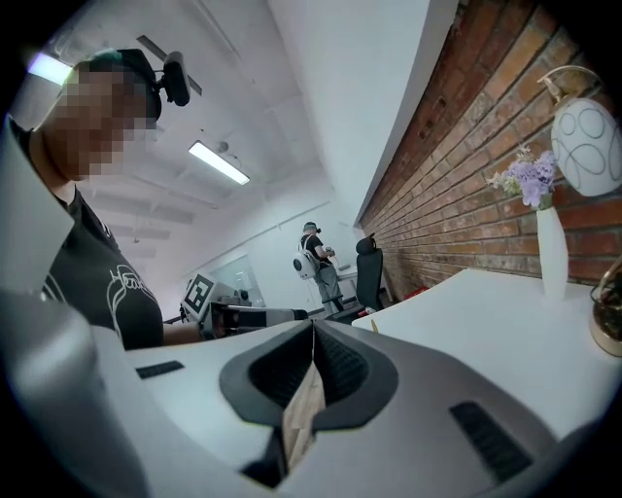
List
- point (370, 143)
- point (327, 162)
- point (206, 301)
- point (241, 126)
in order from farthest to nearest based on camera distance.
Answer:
point (327, 162) > point (241, 126) > point (370, 143) > point (206, 301)

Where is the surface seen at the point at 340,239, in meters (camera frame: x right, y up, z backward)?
(0.602, 0.161, -3.066)

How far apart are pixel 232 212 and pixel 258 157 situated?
1629 millimetres

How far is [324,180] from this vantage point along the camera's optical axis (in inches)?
122.92

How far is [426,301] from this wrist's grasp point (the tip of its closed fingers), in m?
0.618

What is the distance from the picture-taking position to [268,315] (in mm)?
183

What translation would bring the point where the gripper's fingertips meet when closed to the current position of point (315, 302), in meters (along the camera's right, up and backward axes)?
(0.079, -1.188, -3.054)

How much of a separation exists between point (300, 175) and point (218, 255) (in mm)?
2961

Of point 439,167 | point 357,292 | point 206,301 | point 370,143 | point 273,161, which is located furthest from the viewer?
point 273,161

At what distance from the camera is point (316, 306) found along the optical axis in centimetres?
316.0

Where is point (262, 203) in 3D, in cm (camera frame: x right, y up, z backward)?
(-117.3, 103.9, -332.9)

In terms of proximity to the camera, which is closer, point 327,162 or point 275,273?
point 327,162

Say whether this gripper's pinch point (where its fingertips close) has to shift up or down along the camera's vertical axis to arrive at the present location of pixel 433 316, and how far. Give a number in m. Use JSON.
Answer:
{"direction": "down", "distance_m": 0.175}

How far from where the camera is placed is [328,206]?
3.113 meters

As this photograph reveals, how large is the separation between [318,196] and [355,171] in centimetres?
200.1

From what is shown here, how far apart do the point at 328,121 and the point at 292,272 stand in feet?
9.258

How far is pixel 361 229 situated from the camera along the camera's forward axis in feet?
9.281

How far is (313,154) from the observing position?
290.6 cm

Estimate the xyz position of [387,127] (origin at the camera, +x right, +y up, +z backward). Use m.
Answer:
(0.323, 0.514, -0.489)

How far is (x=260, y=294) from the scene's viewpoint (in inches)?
133.97

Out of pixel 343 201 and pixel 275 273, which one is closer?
pixel 343 201

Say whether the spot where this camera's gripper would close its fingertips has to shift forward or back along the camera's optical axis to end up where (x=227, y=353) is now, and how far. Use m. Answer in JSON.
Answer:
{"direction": "back", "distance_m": 0.056}

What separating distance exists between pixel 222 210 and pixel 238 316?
13.714 ft

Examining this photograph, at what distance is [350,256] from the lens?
3024 mm

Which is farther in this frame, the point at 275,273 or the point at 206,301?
the point at 275,273

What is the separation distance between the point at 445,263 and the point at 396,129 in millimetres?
739

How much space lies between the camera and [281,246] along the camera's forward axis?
3284mm
